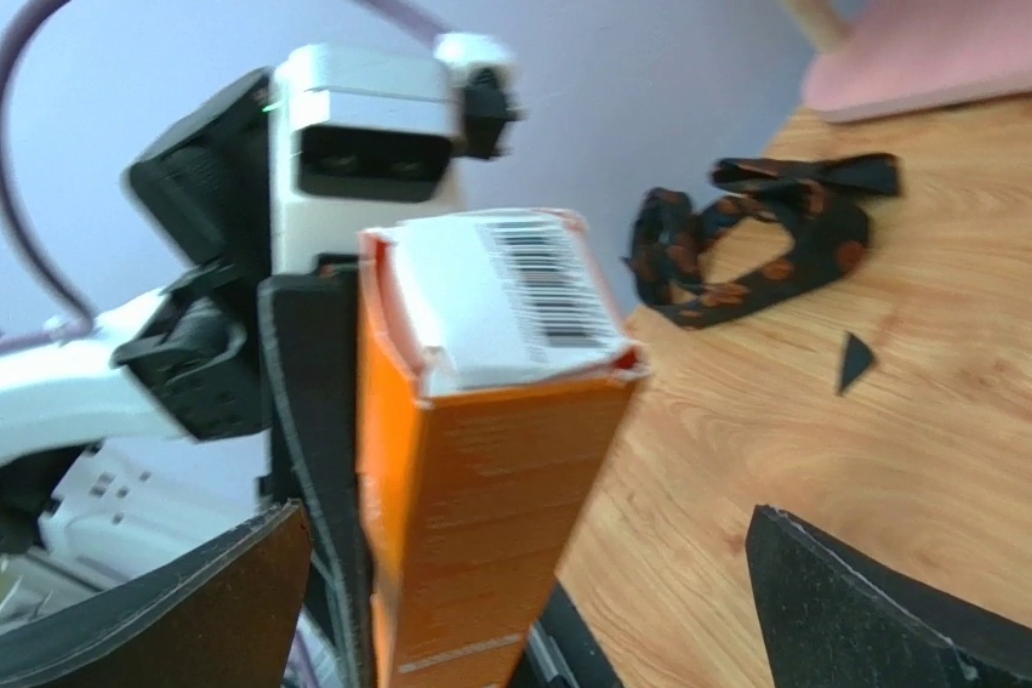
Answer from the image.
Input: Which is at a greater distance from the camera, the orange toothpaste carton @ 502,362 or the patterned black strap @ 793,192?
Output: patterned black strap
Input: How long is the patterned black strap @ 793,192 physically in millimeters? No need to be exact.
Output: 244
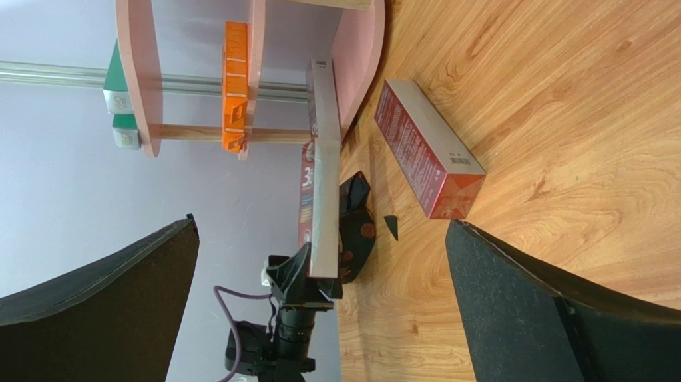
Input: Which is at a greater distance from the camera, the small black triangle @ 390,219 or the long dark red toothpaste carton @ 443,171?
Output: small black triangle
